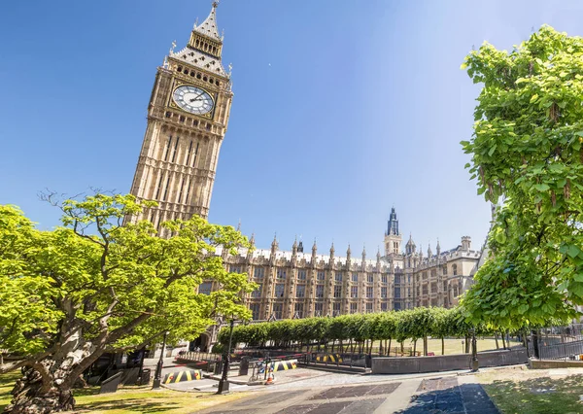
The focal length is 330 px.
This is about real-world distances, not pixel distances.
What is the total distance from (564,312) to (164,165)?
5756cm

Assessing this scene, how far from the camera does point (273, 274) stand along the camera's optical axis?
234 ft

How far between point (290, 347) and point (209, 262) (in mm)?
40779

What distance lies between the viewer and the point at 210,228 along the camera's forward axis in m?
18.2

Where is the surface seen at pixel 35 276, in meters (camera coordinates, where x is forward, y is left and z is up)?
(12.18, 9.52, -2.58)

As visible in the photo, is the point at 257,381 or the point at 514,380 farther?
the point at 257,381

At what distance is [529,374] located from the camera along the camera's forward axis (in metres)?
16.5

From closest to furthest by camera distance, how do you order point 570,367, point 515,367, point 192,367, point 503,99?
point 503,99, point 570,367, point 515,367, point 192,367

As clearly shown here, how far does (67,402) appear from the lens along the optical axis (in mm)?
15570

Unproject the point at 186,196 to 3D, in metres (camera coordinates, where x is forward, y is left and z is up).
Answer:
(56.62, 18.22, 1.76)

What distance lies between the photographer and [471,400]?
1235cm

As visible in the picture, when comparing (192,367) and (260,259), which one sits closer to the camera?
(192,367)

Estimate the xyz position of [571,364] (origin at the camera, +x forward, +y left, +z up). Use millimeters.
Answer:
(17000, -14548, -8194)

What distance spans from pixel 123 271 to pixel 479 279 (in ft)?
44.3

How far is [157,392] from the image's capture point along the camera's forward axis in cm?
2197

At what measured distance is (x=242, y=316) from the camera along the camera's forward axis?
18656 mm

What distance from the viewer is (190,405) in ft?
55.3

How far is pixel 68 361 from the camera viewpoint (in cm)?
1502

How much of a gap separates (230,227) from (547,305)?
14.8 meters

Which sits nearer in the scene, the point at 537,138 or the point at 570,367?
the point at 537,138

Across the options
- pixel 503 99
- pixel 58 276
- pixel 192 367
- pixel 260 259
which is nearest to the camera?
pixel 503 99

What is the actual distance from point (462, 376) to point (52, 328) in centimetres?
2145

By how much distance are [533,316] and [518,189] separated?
295 centimetres
